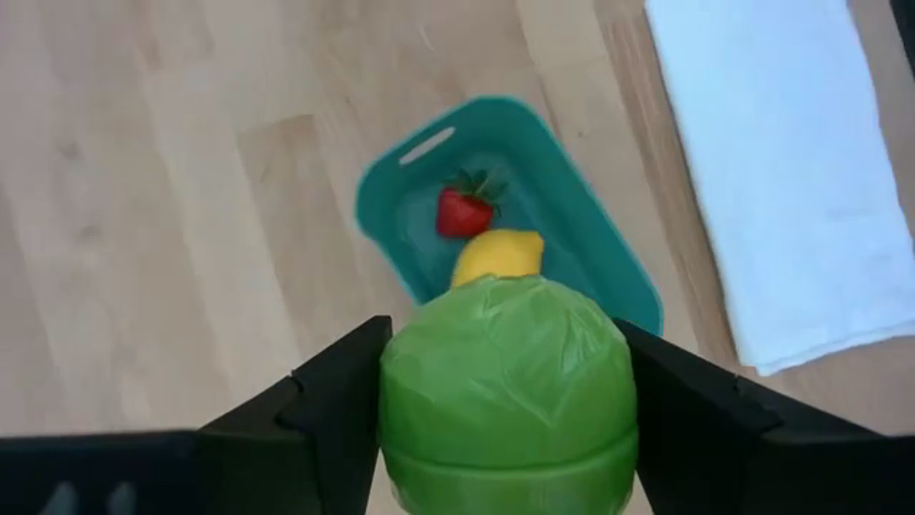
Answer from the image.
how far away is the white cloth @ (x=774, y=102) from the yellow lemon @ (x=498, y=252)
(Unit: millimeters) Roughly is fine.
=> 198 millimeters
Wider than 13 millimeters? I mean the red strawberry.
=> Yep
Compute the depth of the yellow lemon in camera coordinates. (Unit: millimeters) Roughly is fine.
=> 239 millimeters
